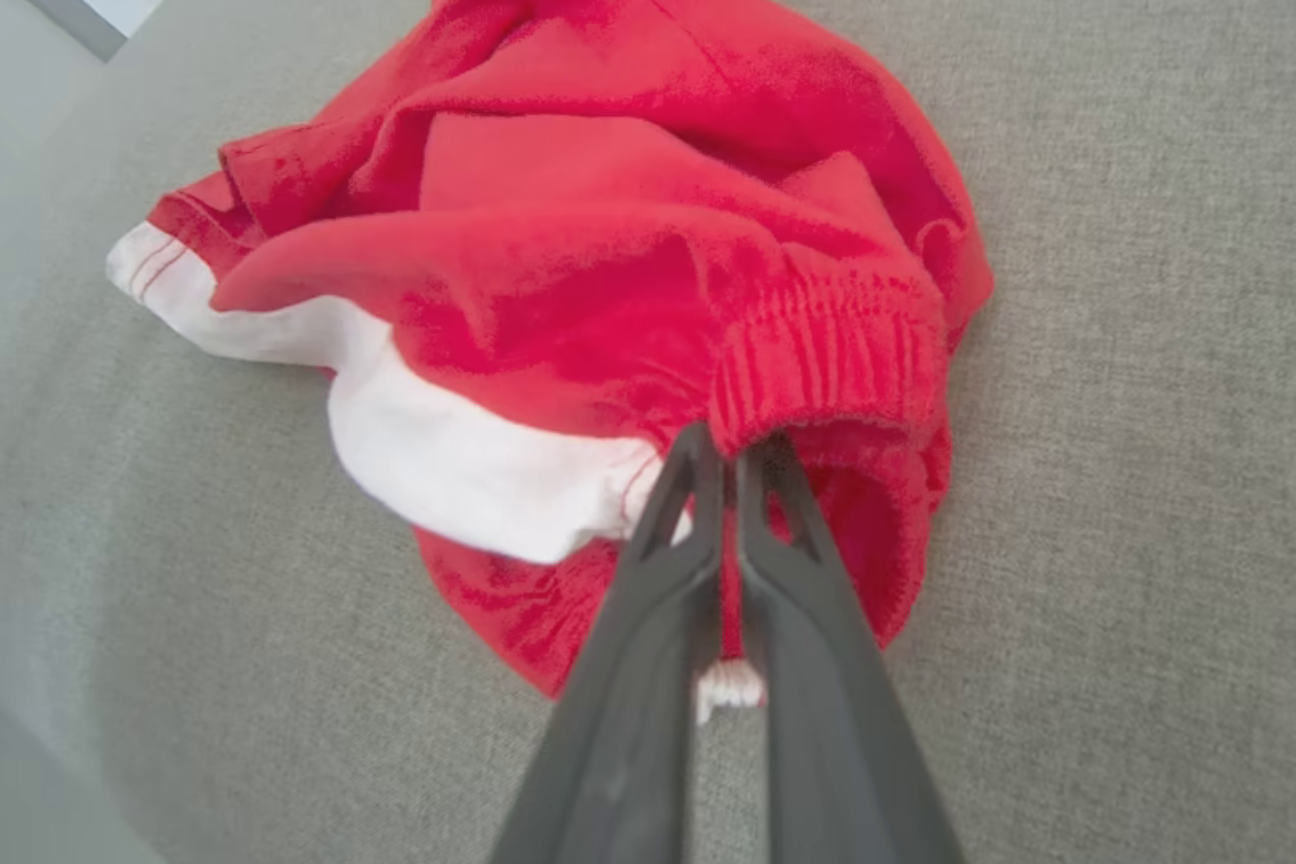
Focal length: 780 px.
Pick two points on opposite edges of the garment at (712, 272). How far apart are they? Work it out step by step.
Real size ~ 12.6 cm
Edge pixels: (400, 513), (919, 114)
Apparent size = sqrt((919 - 400)**2 + (513 - 114)**2) = 655 px
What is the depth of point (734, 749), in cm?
14.7
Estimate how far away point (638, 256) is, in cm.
12.8
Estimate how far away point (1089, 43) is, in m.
0.180
